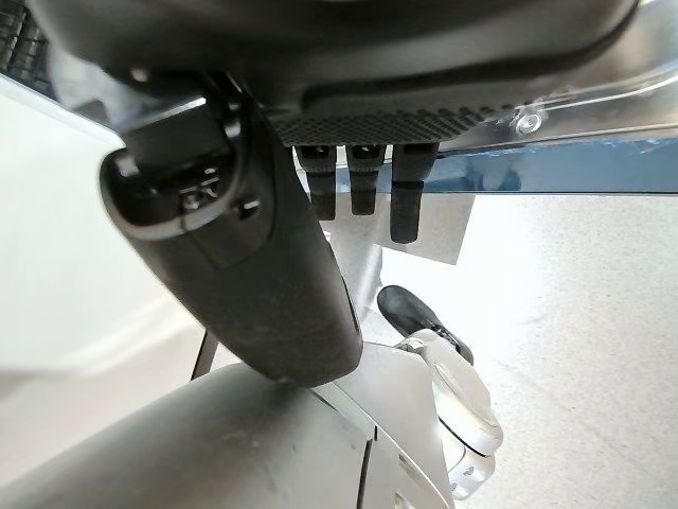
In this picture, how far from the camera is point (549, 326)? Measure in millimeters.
570 mm
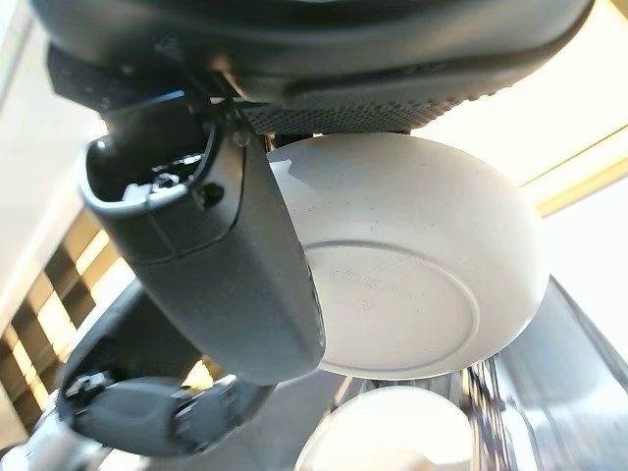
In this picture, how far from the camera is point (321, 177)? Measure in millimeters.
98 mm
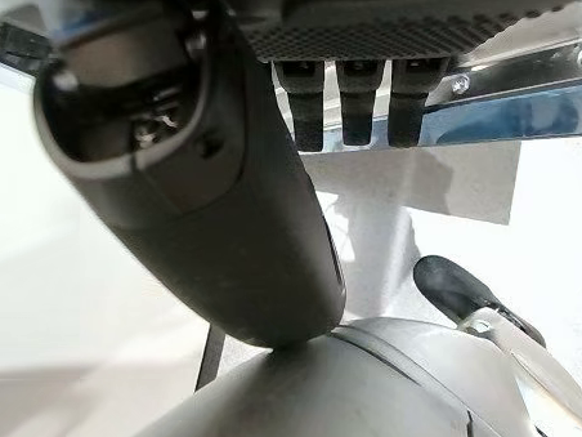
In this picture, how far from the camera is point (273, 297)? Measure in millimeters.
81 mm
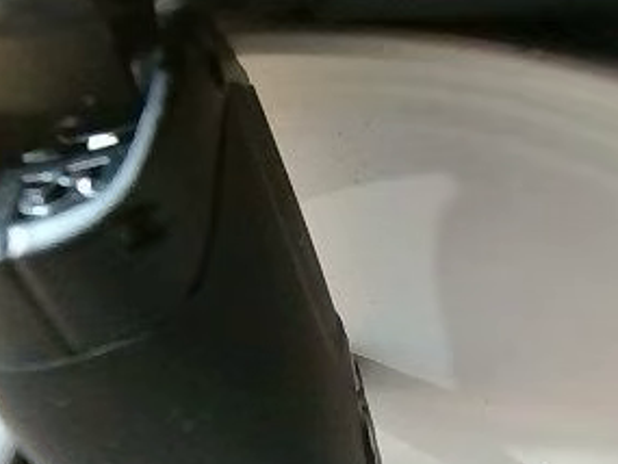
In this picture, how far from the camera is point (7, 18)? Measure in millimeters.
52 mm
